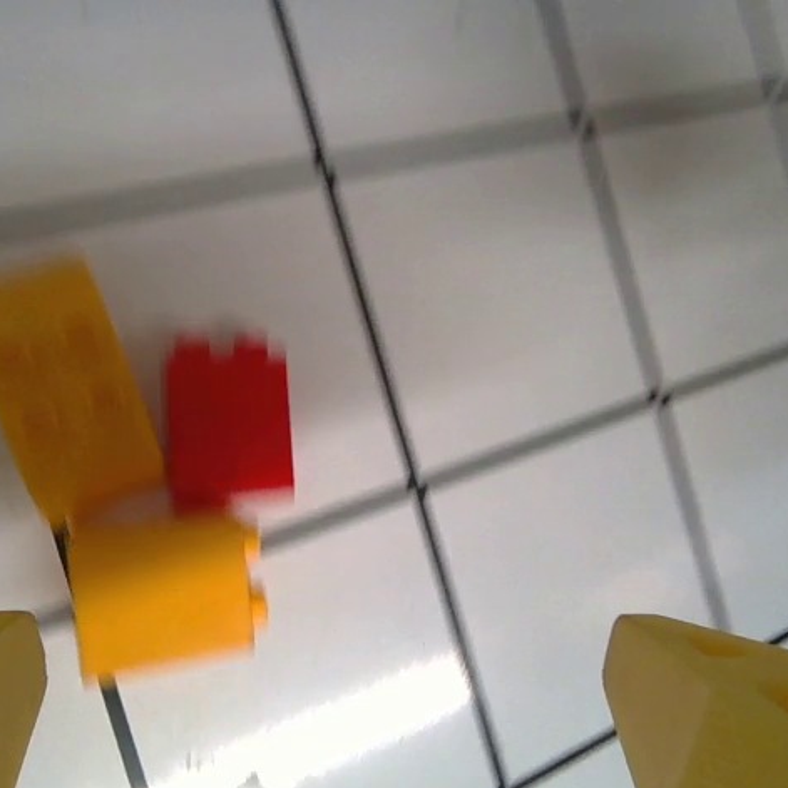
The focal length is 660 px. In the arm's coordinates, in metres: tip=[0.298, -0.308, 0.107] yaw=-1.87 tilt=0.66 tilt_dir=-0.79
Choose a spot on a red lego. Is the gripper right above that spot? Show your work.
Red lego: at (226, 400)
Going straight down, the gripper lands at: (228, 581)
Offset right in the image ≈ 0.002 m
Offset up in the image ≈ 0.044 m
Image right, in the arm's axes = (cos(yaw), sin(yaw)) = (cos(-1.87), sin(-1.87)) = (-0.295, -0.956)
Image up, in the arm's axes = (-sin(yaw), cos(yaw)) = (0.956, -0.295)
Move = offset right × image right + offset up × image up = 0.002 × (-0.295, -0.956) + 0.044 × (0.956, -0.295) = (0.041, -0.015) m
Target = tip + move = (0.298, -0.308) + (0.041, -0.015) = (0.339, -0.323) m
Length of the move = √(0.041² + (-0.015)²) = 0.044 m
Lined up (within 0.02 m)? 0.044 ≥ 0.02, so no
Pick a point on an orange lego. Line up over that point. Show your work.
Orange lego: at (47, 355)
Going straight down, the gripper lands at: (228, 581)
Offset right in the image ≈ -0.041 m
Offset up in the image ≈ 0.052 m
Image right, in the arm's axes = (cos(yaw), sin(yaw)) = (cos(-1.87), sin(-1.87)) = (-0.295, -0.956)
Image up, in the arm's axes = (-sin(yaw), cos(yaw)) = (0.956, -0.295)
Move = offset right × image right + offset up × image up = -0.041 × (-0.295, -0.956) + 0.052 × (0.956, -0.295) = (0.062, 0.024) m
Target = tip + move = (0.298, -0.308) + (0.062, 0.024) = (0.360, -0.284) m
Length of the move = √(0.062² + 0.024²) = 0.066 m
Lined up already (within 0.02 m)? 0.066 ≥ 0.02, so no
